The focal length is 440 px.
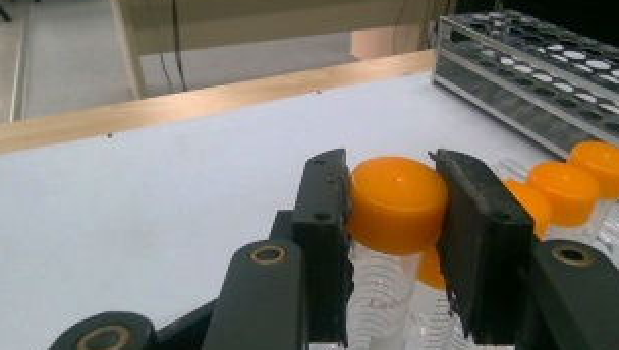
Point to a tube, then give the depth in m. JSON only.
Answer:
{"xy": [398, 204], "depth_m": 0.094}

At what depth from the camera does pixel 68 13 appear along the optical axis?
10.218 feet

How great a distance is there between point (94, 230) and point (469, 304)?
267 millimetres

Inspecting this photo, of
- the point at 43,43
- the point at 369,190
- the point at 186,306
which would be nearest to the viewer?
the point at 369,190

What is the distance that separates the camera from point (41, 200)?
314 mm

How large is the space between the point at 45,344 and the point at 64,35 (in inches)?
116.74

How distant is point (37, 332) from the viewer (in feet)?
0.751

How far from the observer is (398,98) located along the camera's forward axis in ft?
1.485

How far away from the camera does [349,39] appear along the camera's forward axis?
9.007 ft

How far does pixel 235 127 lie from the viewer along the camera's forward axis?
0.399 metres

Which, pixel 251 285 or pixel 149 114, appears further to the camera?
pixel 149 114

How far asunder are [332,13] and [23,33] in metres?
2.080

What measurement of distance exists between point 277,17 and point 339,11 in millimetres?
243

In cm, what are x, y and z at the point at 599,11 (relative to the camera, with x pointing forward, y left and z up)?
(113.0, -78.3, 44.4)

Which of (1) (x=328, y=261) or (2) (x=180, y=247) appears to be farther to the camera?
(2) (x=180, y=247)

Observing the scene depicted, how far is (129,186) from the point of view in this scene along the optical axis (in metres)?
0.328

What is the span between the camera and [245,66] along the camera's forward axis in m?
2.374

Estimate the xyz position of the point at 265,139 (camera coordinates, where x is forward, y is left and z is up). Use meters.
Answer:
(0.382, 0.036, 0.030)
